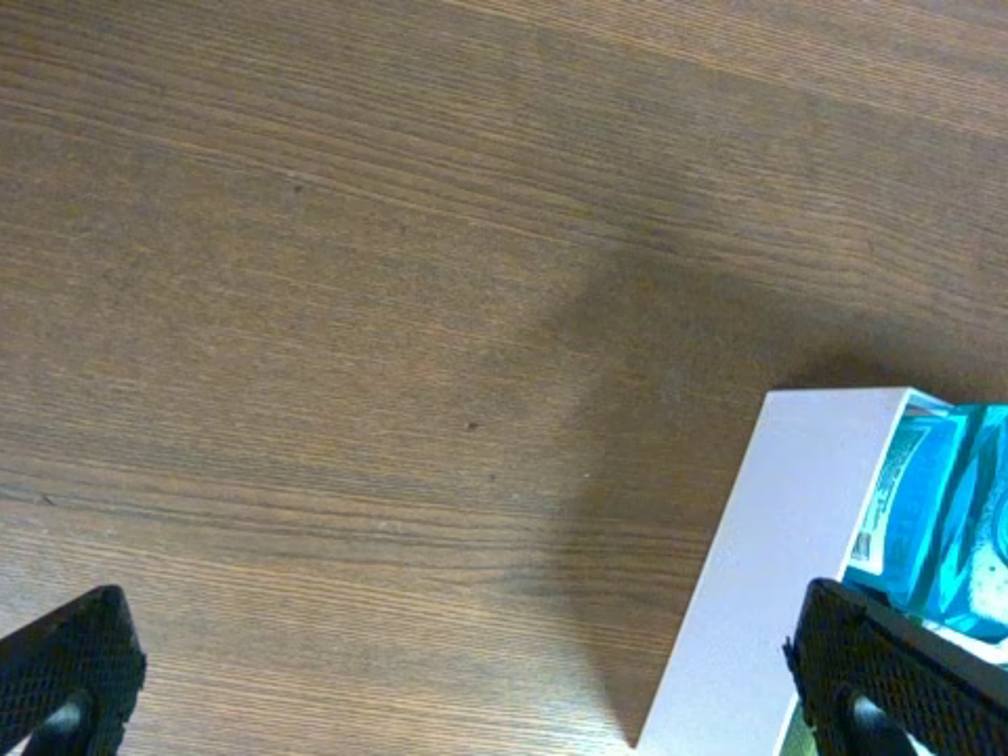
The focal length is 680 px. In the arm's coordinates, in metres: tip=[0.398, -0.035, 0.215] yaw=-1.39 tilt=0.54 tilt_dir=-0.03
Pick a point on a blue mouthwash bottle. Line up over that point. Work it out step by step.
Blue mouthwash bottle: pixel (975, 515)
Going straight down, the gripper lands at: (410, 483)
Gap right in the picture ≈ 0.173 m
Gap up in the picture ≈ 0.000 m
Picture right, in the arm's axes = (cos(yaw), sin(yaw)) = (cos(-1.39), sin(-1.39)) = (0.180, -0.984)
Picture up, in the arm's axes = (-sin(yaw), cos(yaw)) = (0.984, 0.180)
Move = gap right * picture right + gap up * picture up = 0.173 * (0.180, -0.984) + 0.000 * (0.984, 0.180) = (0.031, -0.170) m
Target = tip + move = (0.398, -0.035) + (0.031, -0.170) = (0.429, -0.205) m
Distance to move = sqrt(0.031^2 + (-0.170)^2) = 0.173 m
Already lined up (within 0.02 m)? 0.173 >= 0.02, so no
